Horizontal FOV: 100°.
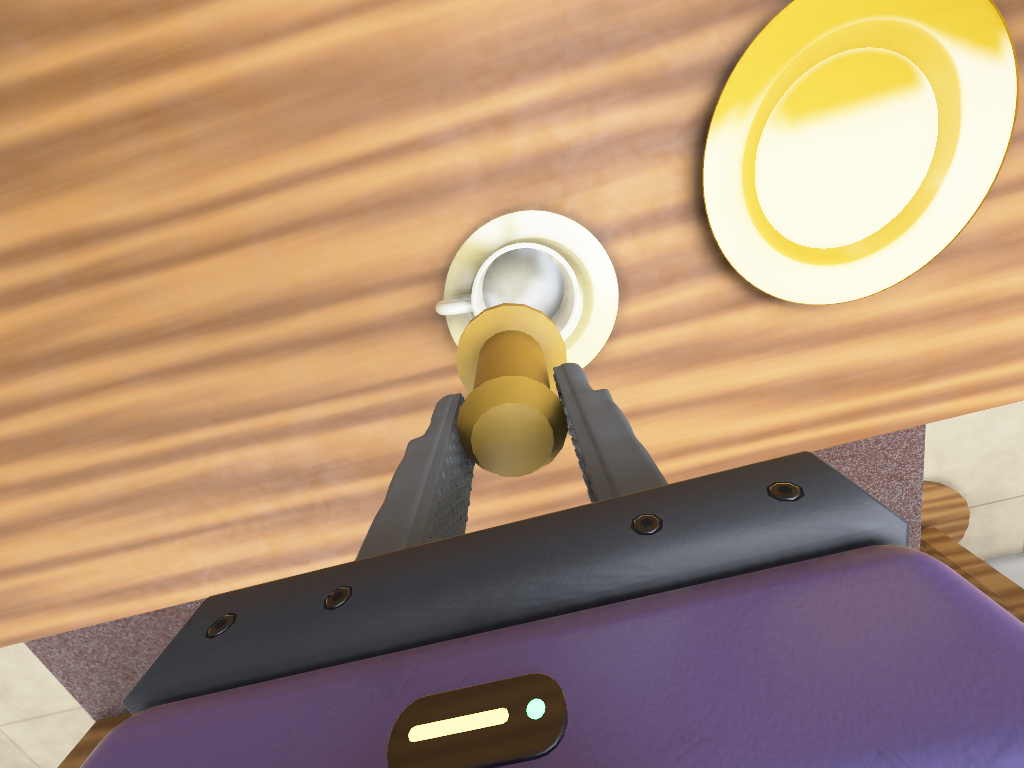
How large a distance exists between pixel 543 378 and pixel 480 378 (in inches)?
0.99

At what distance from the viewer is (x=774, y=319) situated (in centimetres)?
43.4

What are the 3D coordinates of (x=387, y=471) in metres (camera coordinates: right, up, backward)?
(-0.142, -0.100, -0.489)

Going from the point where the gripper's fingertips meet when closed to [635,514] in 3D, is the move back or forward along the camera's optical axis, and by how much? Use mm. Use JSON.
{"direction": "back", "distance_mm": 117}

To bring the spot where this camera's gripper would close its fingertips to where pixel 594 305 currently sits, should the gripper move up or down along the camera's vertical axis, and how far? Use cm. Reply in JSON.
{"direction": "up", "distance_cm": 8.5}

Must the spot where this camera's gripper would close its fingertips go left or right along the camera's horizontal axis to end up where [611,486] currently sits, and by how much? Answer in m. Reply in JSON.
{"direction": "right", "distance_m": 0.021}

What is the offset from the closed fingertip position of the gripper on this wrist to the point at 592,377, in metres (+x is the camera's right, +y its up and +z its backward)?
(0.084, 0.016, -0.268)

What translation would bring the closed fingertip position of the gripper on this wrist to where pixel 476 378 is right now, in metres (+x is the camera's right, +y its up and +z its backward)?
(-0.016, 0.011, 0.003)

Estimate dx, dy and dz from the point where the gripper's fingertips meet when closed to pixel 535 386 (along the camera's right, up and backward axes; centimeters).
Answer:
(0.7, 0.8, 3.9)

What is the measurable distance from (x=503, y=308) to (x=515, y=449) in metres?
0.10

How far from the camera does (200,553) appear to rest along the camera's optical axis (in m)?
0.53

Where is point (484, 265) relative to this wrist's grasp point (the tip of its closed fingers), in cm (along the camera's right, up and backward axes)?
(-2.3, 10.5, -16.2)

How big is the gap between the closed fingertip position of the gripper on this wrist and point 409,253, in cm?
27.8

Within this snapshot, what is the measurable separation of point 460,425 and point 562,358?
0.10 m

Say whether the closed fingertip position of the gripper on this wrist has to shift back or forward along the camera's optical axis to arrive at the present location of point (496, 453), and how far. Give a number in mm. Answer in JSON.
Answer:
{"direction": "back", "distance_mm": 42}

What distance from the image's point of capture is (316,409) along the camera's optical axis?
18.21 inches

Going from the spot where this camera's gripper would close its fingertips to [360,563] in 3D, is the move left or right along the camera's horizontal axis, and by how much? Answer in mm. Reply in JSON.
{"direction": "left", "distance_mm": 28}

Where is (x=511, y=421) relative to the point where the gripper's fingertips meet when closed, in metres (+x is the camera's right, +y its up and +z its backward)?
(-0.001, -0.003, 0.045)

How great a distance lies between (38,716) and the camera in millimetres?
1750

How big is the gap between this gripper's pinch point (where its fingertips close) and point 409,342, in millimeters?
279
